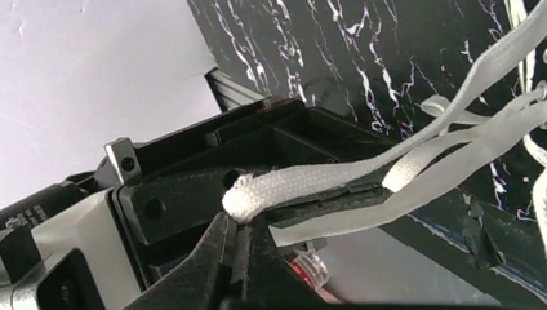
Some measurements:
Prompt: Of the surface at <503, 242> and the surface at <52, 138>, which lies nearer to the camera?
Response: The surface at <503, 242>

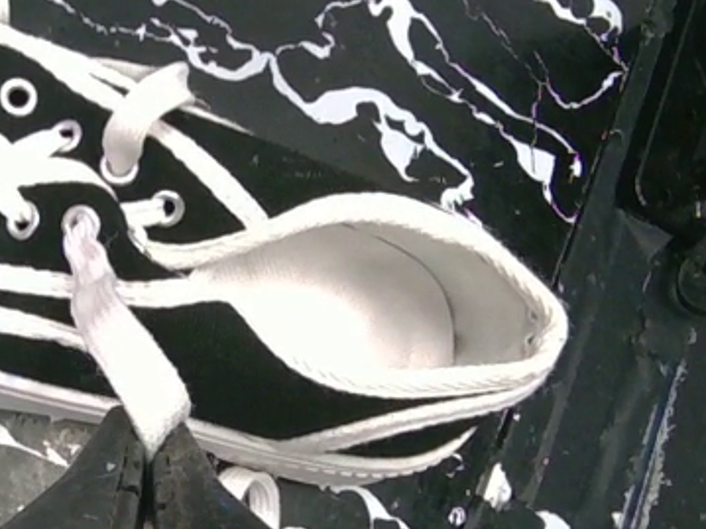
Prompt: Of the surface at <366, 150> and the surface at <164, 461>, which lies nearer to the camera?
Response: The surface at <164, 461>

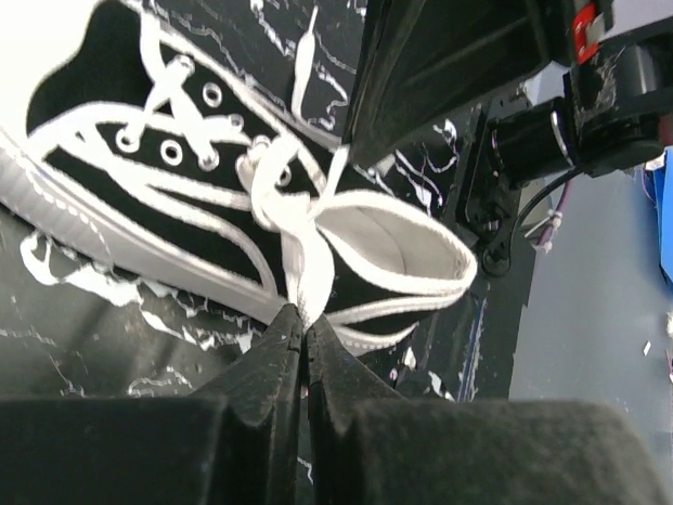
Prompt: Of the surface at <560, 194> and the surface at <448, 47>, which lies nearer to the camera?
Response: The surface at <448, 47>

